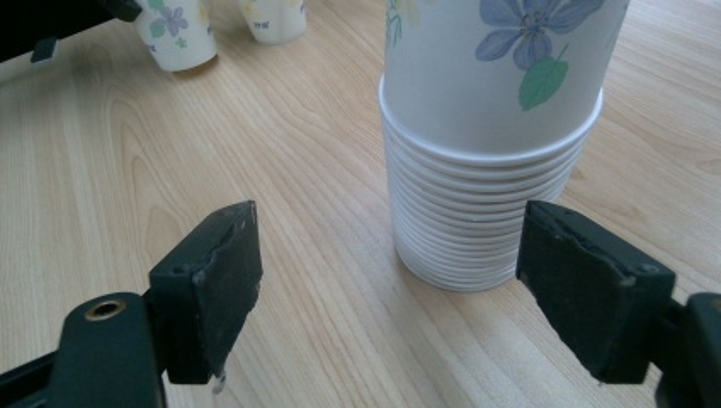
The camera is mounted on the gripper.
Input: Is the point at (124, 283) or the point at (145, 60) the nearer one?
a. the point at (145, 60)
b. the point at (124, 283)
Output: b. the point at (124, 283)
Input: Say which is more distant from the camera: the point at (293, 279) or the point at (170, 291).
a. the point at (293, 279)
b. the point at (170, 291)
Output: a. the point at (293, 279)
Input: Depth to the point at (514, 337), please.
a. 81.3 centimeters
b. 16.7 centimeters
c. 28.3 centimeters
d. 48.0 centimeters
Output: b. 16.7 centimeters
Input: Given the point at (158, 153) and the point at (465, 356), return the one farther from the camera.
a. the point at (158, 153)
b. the point at (465, 356)
Output: a. the point at (158, 153)
Input: If you stretched a string from the point at (145, 60) straight to the point at (293, 279), how long would it be?
a. 14.9 centimeters
b. 29.8 centimeters
Output: b. 29.8 centimeters
